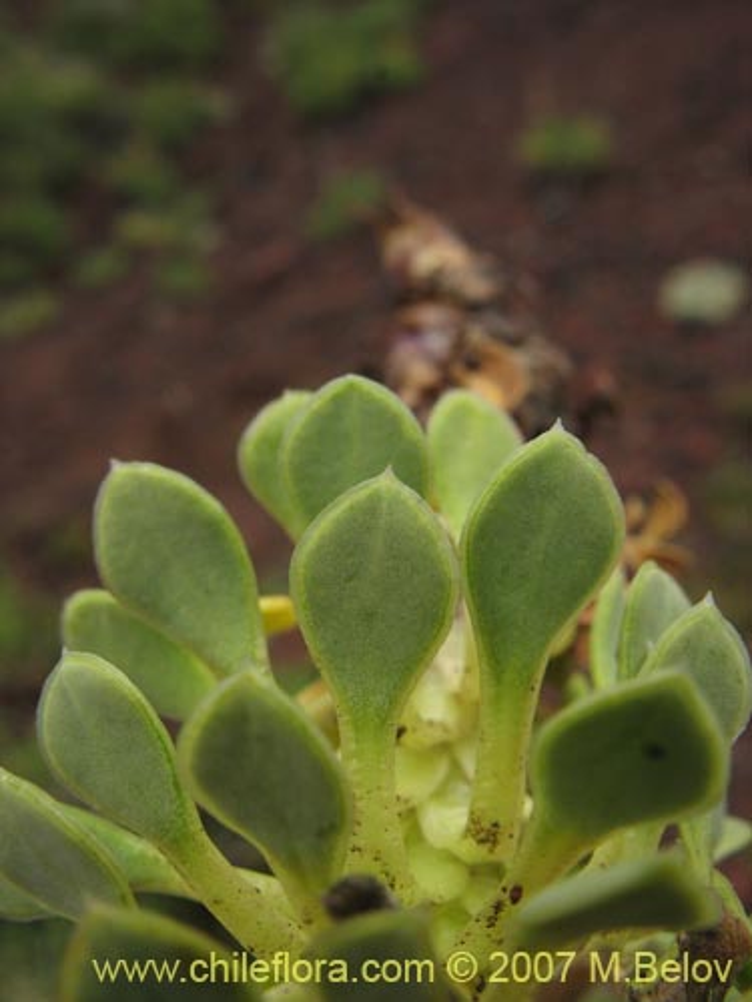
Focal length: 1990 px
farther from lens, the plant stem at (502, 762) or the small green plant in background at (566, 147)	The small green plant in background.
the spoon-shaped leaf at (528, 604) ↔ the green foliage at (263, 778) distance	2.4 cm.
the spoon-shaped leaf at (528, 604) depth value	12.4 cm.
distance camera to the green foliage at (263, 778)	10.7 cm.
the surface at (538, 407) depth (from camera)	18.0 cm.
